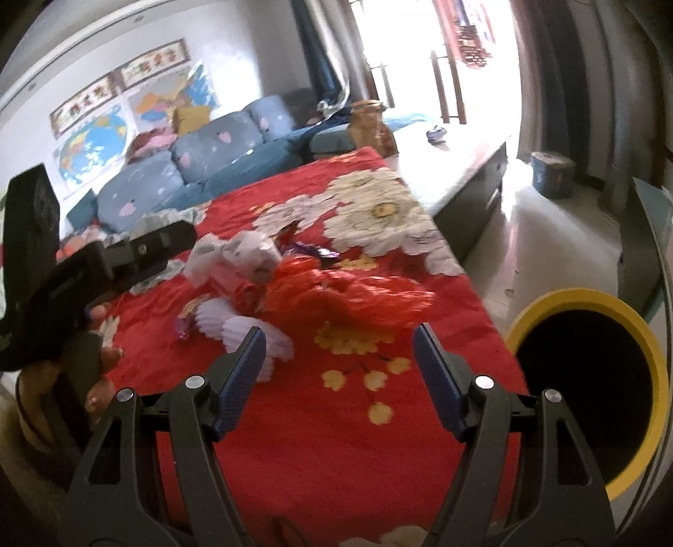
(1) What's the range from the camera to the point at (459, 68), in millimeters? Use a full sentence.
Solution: Relative to the camera, the point at (459, 68) sits at a depth of 1604 mm.
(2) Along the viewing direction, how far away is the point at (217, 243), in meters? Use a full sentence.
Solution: Seen from the camera, the point at (217, 243) lies at a depth of 0.327 m.
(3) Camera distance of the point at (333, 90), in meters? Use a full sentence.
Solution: The z-distance from the camera to the point at (333, 90) is 2.201 m.
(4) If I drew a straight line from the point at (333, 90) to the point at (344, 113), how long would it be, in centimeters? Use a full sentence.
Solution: The vector from the point at (333, 90) to the point at (344, 113) has a length of 42.0 cm.
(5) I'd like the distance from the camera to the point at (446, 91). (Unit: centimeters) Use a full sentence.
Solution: The point at (446, 91) appears at a camera distance of 180.7 cm.
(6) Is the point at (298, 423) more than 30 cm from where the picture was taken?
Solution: No
